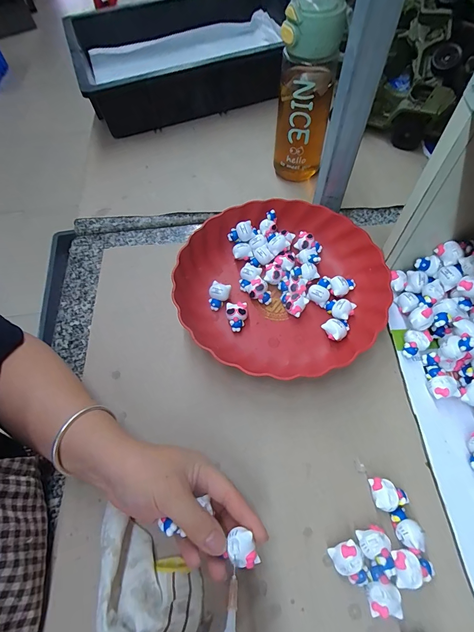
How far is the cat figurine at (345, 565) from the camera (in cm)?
27.1
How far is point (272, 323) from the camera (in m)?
0.369
